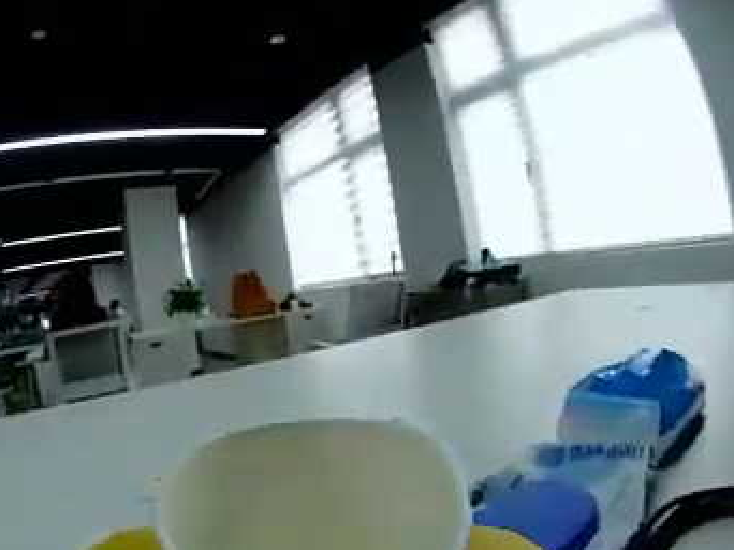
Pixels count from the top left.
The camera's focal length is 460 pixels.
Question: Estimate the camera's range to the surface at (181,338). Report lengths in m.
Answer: 3.093 m

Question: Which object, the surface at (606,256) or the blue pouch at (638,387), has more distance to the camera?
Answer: the surface at (606,256)

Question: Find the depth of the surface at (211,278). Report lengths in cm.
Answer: 595.0 cm

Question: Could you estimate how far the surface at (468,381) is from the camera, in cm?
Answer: 62.6 cm

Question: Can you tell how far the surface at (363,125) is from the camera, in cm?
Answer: 393.2 cm

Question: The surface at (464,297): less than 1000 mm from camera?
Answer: no

